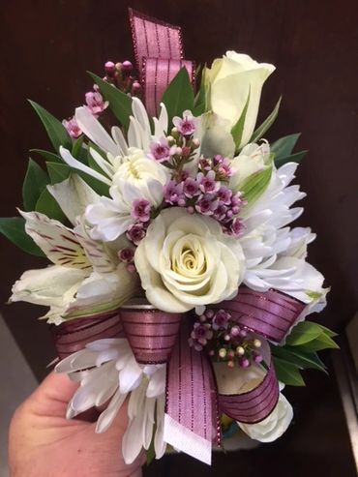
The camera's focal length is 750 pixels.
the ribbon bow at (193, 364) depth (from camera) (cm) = 33.1
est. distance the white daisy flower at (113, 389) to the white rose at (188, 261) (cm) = 7.9
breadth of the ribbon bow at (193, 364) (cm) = 9.7
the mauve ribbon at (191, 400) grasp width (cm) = 2.2
